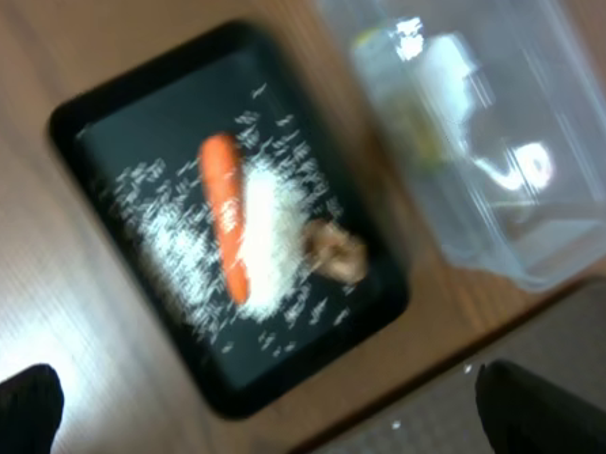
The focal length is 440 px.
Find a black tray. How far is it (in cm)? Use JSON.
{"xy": [190, 97], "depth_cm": 37.2}
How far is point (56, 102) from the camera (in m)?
0.354
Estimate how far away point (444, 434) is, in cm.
39.6
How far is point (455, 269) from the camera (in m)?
0.415
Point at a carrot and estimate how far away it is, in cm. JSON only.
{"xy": [218, 155], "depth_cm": 35.0}
